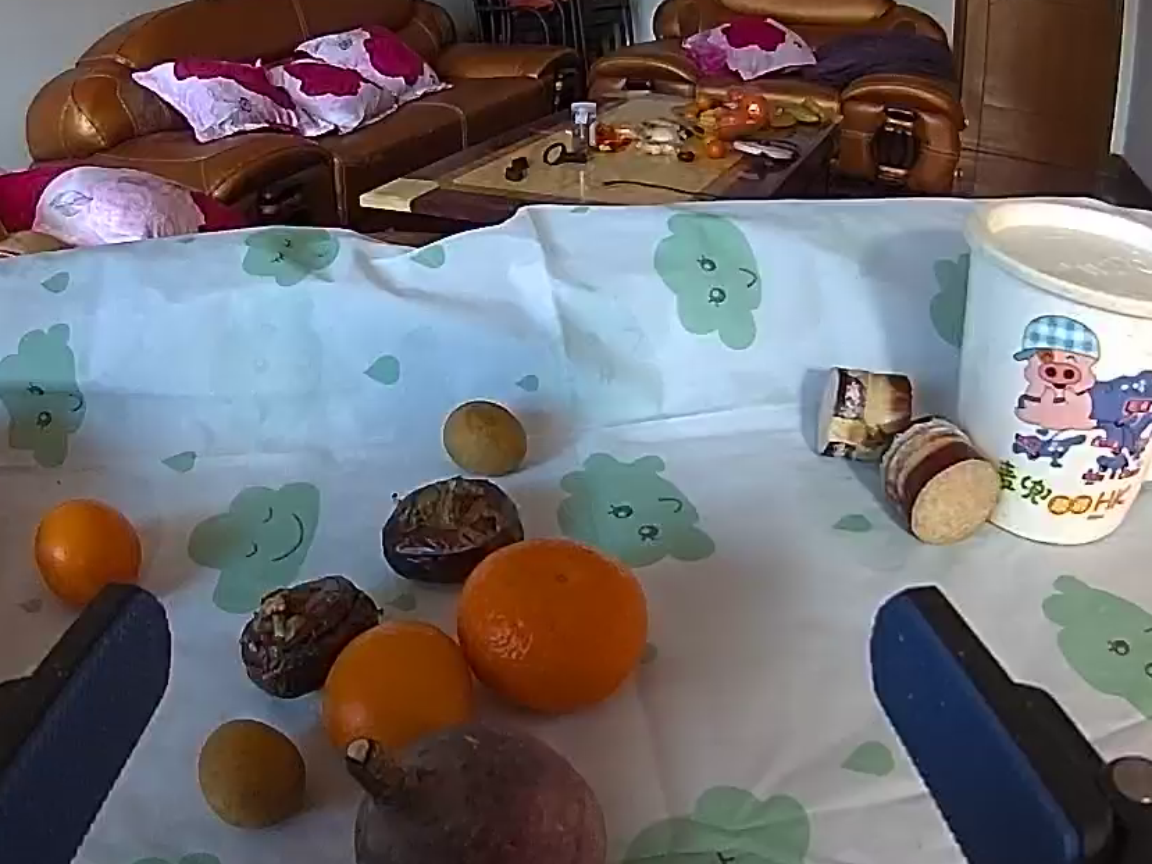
Would taping a card over the right half of the image leave the small yellow fruit at x=248, y=766 mostly uncovered?
(1) no (2) yes
(2) yes
Which horizontal direction in the camera image points from the small yellow fruit at x=248, y=766 toward the orange at x=549, y=616: right or left?
(1) left (2) right
(2) right
